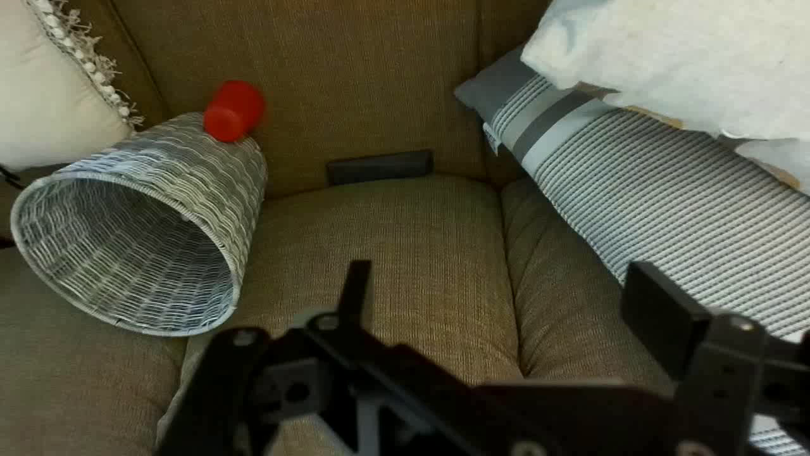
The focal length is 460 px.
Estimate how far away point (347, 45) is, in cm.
68.4
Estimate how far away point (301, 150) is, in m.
0.792
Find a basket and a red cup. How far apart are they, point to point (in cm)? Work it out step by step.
Basket: at (133, 223), depth ≈ 76.8 cm
Red cup: at (235, 109), depth ≈ 67.5 cm
Difference across the image ≈ 26.0 cm
Depth difference = 76.8 − 67.5 = 9.3 cm
Total distance = √(difference across the image² + depth difference²) = √(26.0² + 9.3²) = 27.6 cm
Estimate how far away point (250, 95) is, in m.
0.712
